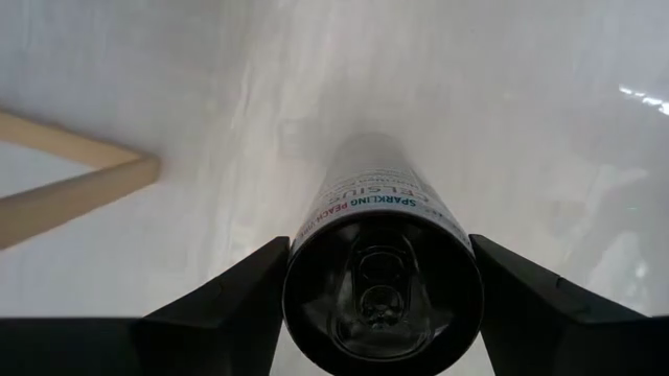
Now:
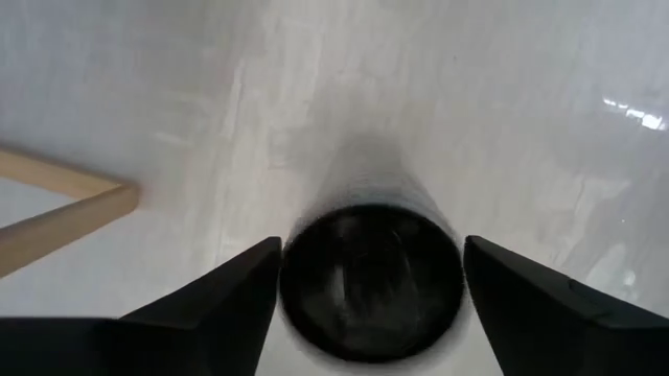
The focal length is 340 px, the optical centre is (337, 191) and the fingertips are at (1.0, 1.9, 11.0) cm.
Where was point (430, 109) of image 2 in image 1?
[437, 96]
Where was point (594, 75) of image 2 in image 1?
[610, 63]
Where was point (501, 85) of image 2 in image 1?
[511, 73]
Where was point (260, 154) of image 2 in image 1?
[272, 138]
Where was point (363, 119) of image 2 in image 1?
[370, 107]
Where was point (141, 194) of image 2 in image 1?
[161, 167]
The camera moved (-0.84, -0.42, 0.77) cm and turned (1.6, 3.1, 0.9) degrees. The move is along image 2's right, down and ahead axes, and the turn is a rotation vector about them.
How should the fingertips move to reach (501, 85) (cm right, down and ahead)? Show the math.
Same point in image 1: (511, 73)
Lens distortion: small
Without the rotation = (511, 73) rotated by (-1.6, -3.1, -0.9) degrees = (485, 84)
Parallax in x = 485 − 501 = -16 px
Pixels from centre = 485 − 337 = 148 px
Depth = (focal length × move right − pixels from centre × move ahead) ÷ parallax = (340 × (-0.84) − 148 × 0.77) ÷ (-16) = (-285.6 − 113.96) ÷ (-16) = -399.56 ÷ (-16) = 25.0 cm
Right of the camera ≈ 12.2 cm
Down from the camera ≈ -7.9 cm
Offset = (right, down, depth) − fingertips = (12.2, -7.9, 25.0) − (1.0, 1.9, 11.0) = (11.2, -9.8, 14.0) cm
Would the fingertips close on that exact spot? no
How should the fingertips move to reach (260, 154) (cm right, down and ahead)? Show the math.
Same point in image 1: (272, 138)
Lens distortion: small
Without the rotation = (272, 138) rotated by (-1.6, -3.1, -0.9) degrees = (252, 148)
Parallax in x = 252 − 260 = -8 px, too small to triangulate
Estimated depth ≈ 24.8 cm
Right of the camera = (x − centre x) × depth ÷ focal length = (260 − 337) × 24.8 ÷ 340 = -5.6 cm
Down from the camera = (y − centre y) × depth ÷ focal length = (154 − 191) × 24.8 ÷ 340 = -2.7 cm
Offset = (right, down, depth) − fingertips = (-5.6, -2.7, 24.8) − (1.0, 1.9, 11.0) = (-6.6, -4.6, 13.8) cm
Would the fingertips close on that exact spot? no
